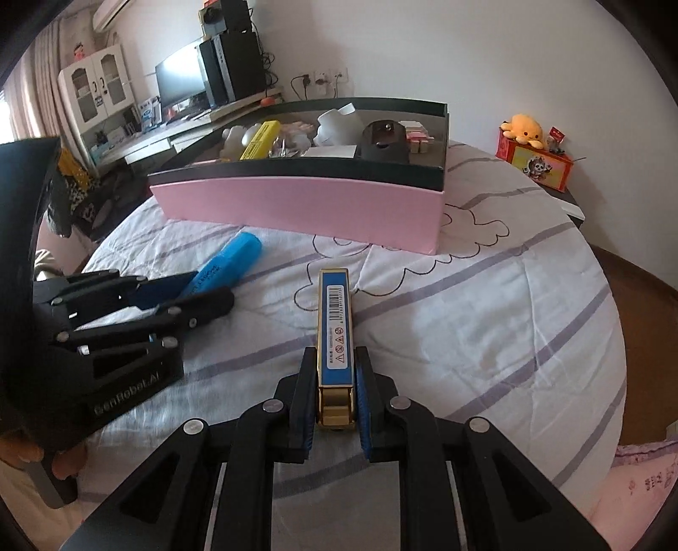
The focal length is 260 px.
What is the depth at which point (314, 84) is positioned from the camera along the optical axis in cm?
99.4

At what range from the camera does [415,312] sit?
0.131 m

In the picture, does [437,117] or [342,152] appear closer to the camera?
[342,152]

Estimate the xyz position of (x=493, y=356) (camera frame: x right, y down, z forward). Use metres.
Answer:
(0.077, 0.032, 0.107)

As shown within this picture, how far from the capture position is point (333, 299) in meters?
0.123

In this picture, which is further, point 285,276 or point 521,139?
point 521,139

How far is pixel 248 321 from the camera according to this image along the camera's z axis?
14.2 cm

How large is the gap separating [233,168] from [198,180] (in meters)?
0.044

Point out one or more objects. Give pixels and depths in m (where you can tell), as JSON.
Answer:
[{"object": "highlighter", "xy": [231, 261], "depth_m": 0.159}, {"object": "red toy box", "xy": [536, 163], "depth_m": 0.721}, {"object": "monitor", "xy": [182, 81]}]

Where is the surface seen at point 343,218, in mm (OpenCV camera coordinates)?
(6, -46, 163)

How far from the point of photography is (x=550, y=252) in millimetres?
143

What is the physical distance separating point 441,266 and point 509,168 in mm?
205

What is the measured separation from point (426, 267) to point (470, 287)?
30 mm

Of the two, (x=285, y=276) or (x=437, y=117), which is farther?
(x=437, y=117)

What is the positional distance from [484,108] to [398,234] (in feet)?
3.911

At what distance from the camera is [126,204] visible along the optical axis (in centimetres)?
123.9

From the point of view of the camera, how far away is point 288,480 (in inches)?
3.37

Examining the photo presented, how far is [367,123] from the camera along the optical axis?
0.302 meters
